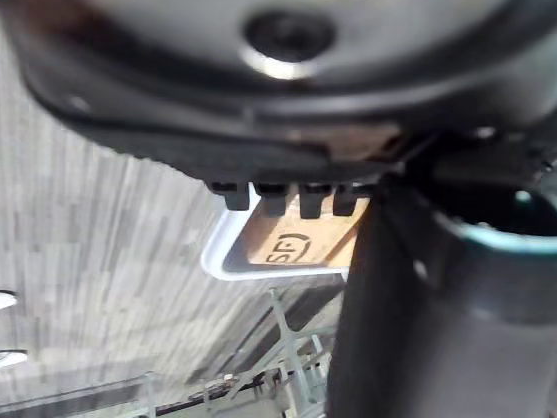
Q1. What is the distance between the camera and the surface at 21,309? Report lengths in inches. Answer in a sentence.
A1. The camera sees the surface at 21,309 at a depth of 54 in.

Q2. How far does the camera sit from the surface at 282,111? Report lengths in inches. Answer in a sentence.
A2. The estimated depth of the surface at 282,111 from the camera is 2 in.

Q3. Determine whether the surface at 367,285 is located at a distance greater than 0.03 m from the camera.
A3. yep

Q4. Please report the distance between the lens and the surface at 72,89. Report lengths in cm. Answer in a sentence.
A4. The distance from the camera to the surface at 72,89 is 5 cm.

